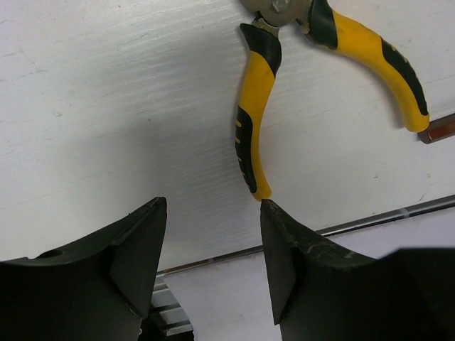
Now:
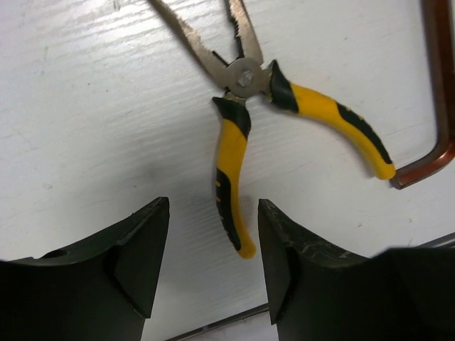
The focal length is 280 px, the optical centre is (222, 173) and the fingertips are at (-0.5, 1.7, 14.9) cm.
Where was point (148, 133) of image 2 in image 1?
[165, 60]
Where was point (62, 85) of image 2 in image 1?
out of view
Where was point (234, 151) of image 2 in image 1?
[259, 89]
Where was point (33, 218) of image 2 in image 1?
[43, 147]
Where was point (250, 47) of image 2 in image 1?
out of view
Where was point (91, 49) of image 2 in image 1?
out of view
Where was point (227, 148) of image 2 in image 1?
[252, 85]
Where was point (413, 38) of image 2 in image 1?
out of view
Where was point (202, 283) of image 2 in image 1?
[213, 220]
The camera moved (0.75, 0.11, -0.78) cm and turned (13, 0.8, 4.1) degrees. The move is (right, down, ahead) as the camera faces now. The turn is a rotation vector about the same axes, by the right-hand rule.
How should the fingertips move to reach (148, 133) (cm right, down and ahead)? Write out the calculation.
Same point in image 1: (165, 60)
Lens distortion: small
Without the rotation = (165, 60) rotated by (-13, -0.8, -4.1) degrees = (159, 133)
Shift in x = 159 - 148 = 11 px
Pixels from centre = 159 - 222 = -63 px
Depth = (focal length × move right - pixels from centre × move ahead) / shift = (280 × 0.75 - (-63) × (-0.78)) / 11 = (210 - 49.14) / 11 = 160.86 / 11 = 14.6 cm
Right of the camera = (x - centre x) × depth / focal length = (148 - 222) × 14.6 / 280 = -3.9 cm
Down from the camera = (y - centre y) × depth / focal length = (133 - 173) × 14.6 / 280 = -2.1 cm
Offset = (right, down, depth) - fingertips = (-3.9, -2.1, 14.6) - (-0.5, 1.7, 14.9) = (-3.4, -3.8, -0.3) cm
Between the fingers? no
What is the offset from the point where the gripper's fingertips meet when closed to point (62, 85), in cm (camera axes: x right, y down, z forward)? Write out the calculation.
Same point in image 1: out of view, so can't triangulate
Depth by eye ≈ 13.3 cm
Right of the camera = (x - centre x) × depth / focal length = (62 - 222) × 13.3 / 280 = -7.6 cm
Down from the camera = (y - centre y) × depth / focal length = (85 - 173) × 13.3 / 280 = -4.2 cm
Offset = (right, down, depth) - fingertips = (-7.6, -4.2, 13.3) - (-0.5, 1.7, 14.9) = (-7.1, -5.9, -1.6) cm
Between the fingers? no
